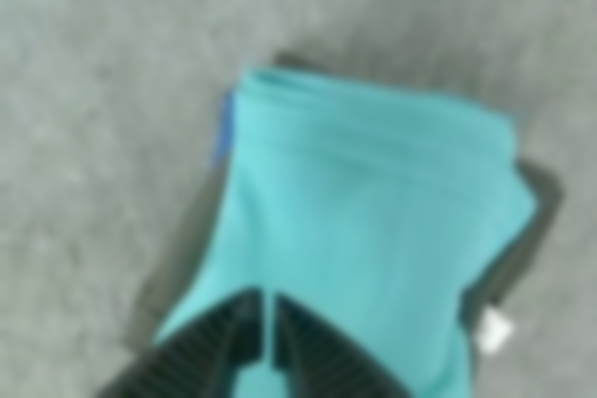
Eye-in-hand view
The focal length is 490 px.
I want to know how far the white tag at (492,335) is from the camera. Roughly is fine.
8 in
